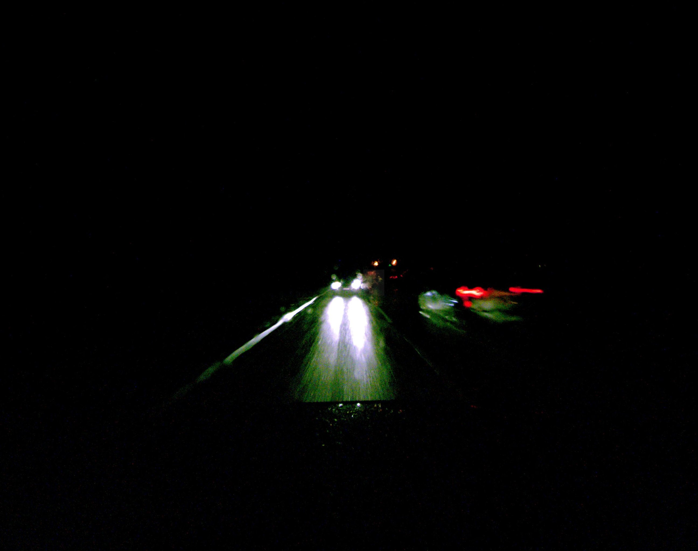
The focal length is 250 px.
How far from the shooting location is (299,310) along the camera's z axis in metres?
11.5

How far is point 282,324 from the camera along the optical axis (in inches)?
327

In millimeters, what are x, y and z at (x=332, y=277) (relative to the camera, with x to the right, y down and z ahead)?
(-3415, -88, 46897)

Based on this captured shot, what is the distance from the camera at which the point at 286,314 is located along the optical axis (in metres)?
9.79

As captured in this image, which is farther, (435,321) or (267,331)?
(435,321)

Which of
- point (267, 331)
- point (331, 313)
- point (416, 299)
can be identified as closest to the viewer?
point (267, 331)

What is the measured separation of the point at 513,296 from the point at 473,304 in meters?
0.81

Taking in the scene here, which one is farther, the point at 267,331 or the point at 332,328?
the point at 332,328

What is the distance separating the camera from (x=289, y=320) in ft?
30.9

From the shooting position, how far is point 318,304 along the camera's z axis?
1441 cm

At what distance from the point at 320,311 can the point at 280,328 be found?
380 centimetres

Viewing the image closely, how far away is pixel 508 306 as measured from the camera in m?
4.65

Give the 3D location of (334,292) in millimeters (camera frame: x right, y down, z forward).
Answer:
(-1521, 1384, 23439)

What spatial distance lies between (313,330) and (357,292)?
14353 mm

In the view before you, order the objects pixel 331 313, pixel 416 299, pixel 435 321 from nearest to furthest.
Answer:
pixel 435 321
pixel 331 313
pixel 416 299

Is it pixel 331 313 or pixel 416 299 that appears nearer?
pixel 331 313

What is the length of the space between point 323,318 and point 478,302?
5903mm

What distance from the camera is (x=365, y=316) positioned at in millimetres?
9771

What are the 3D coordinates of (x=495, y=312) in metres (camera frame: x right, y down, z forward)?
(2.77, 0.65, 4.70)

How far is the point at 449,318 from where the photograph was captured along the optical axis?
6.60m

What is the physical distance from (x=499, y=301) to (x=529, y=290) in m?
0.58

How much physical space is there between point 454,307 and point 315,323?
4694mm

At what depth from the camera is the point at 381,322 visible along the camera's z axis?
27.9ft
